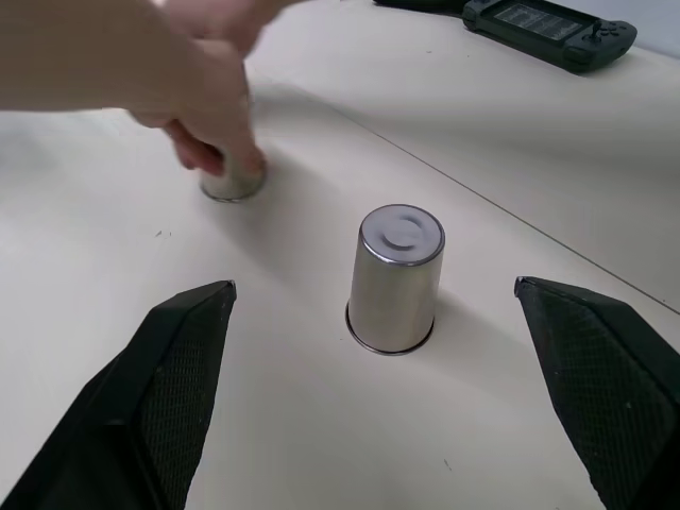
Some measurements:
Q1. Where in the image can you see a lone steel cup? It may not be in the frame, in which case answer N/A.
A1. (395, 278)

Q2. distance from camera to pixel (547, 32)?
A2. 0.496 m.

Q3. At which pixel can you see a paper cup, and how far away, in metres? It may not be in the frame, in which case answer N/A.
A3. N/A

